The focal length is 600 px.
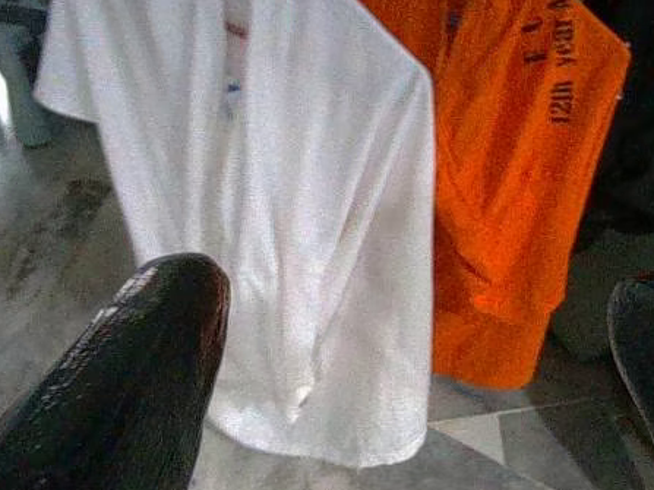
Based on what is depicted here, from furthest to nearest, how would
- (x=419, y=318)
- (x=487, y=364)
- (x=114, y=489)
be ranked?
(x=487, y=364)
(x=419, y=318)
(x=114, y=489)

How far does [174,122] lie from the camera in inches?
23.44

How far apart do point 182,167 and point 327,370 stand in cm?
29.4

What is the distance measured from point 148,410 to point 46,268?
4.118 ft

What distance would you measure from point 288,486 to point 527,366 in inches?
15.40

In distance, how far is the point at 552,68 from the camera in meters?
0.550

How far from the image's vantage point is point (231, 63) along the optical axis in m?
0.547

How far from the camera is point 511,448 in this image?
936 mm

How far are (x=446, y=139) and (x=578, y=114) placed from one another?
13.2 cm

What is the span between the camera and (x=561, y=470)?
90.5 cm

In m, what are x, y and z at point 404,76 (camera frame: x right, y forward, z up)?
(0.066, 0.497, 0.141)

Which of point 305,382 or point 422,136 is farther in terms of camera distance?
point 305,382

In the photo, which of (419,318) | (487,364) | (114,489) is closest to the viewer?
(114,489)

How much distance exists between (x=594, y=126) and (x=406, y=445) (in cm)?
42.4

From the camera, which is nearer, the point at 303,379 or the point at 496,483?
the point at 303,379

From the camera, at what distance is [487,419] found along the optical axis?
977 millimetres

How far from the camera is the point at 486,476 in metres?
0.896

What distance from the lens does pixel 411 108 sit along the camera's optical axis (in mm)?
510

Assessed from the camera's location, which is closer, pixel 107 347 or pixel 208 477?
pixel 107 347

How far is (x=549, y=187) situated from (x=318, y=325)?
0.964ft

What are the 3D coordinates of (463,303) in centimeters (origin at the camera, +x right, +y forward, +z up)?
(17.1, 73.4, -7.4)

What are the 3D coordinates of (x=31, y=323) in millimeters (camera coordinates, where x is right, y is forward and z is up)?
(-515, 1093, -139)

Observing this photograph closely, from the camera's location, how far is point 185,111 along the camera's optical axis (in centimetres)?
58.5
